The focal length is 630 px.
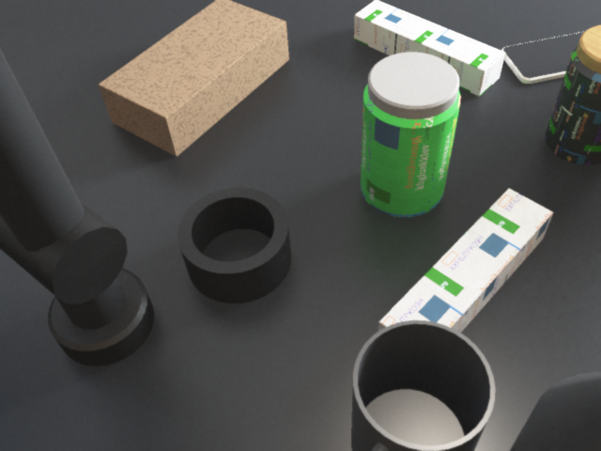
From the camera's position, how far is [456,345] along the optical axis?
17.14 inches

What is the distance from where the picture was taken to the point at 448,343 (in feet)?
1.446

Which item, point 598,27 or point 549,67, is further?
point 549,67

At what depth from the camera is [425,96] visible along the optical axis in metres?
0.532

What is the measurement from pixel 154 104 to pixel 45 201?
28.8 centimetres

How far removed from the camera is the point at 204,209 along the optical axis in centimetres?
59.3

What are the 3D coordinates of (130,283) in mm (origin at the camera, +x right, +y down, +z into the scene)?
(-150, 51, 557)

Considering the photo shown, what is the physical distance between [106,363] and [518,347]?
13.87 inches

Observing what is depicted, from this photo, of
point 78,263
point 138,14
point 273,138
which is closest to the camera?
point 78,263

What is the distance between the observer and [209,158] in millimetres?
704

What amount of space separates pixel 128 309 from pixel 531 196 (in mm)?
409

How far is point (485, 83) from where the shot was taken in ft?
2.427

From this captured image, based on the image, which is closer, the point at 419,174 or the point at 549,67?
the point at 419,174

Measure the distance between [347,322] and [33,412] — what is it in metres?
0.275

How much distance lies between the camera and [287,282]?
1.942 ft

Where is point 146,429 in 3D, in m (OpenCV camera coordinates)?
(-0.124, 0.164, 0.508)

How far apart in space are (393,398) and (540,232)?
0.690 ft

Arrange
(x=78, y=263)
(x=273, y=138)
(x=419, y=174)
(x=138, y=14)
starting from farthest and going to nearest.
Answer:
(x=138, y=14)
(x=273, y=138)
(x=419, y=174)
(x=78, y=263)

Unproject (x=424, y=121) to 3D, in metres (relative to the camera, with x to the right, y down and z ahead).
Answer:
(0.106, -0.088, 0.536)

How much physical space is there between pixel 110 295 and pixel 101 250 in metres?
0.064

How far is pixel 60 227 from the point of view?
0.435 metres

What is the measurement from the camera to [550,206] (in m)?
0.634
